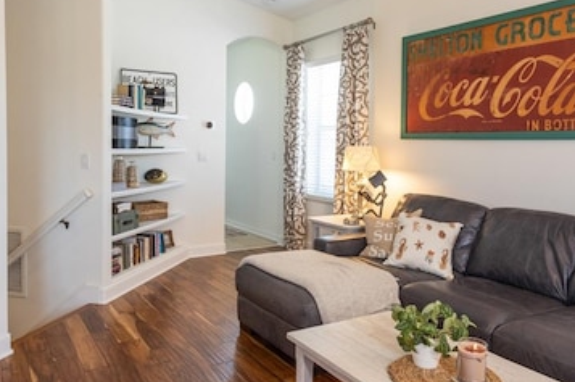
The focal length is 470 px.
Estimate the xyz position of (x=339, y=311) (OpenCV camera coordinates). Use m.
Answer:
(0.29, 0.66, 2.65)

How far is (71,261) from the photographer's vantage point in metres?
3.83

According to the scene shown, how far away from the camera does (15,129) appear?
3747 mm

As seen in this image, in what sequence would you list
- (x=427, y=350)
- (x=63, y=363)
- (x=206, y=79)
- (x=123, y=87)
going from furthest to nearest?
(x=206, y=79), (x=123, y=87), (x=63, y=363), (x=427, y=350)

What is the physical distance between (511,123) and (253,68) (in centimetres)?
388

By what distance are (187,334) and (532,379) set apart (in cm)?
214

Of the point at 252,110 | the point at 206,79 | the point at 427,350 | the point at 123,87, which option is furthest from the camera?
the point at 252,110

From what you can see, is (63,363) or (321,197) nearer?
(63,363)

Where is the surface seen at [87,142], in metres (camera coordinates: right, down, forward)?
(-1.57, -0.39, 3.66)

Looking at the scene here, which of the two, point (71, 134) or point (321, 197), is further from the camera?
point (321, 197)

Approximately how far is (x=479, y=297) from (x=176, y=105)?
348 cm

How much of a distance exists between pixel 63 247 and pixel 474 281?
10.3ft

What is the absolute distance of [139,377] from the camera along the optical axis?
259 centimetres

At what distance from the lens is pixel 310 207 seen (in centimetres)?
557

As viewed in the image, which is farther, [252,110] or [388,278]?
[252,110]

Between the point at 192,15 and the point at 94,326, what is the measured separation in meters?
3.30

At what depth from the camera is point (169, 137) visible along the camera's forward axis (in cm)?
493

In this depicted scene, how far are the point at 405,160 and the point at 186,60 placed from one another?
2530 millimetres

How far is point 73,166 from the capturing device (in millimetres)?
3716

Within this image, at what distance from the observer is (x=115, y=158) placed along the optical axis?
4257 mm

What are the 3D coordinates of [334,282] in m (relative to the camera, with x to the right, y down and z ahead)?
(0.27, 0.52, 2.74)

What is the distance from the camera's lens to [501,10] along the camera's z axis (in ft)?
11.2

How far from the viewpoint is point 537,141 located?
3283 mm
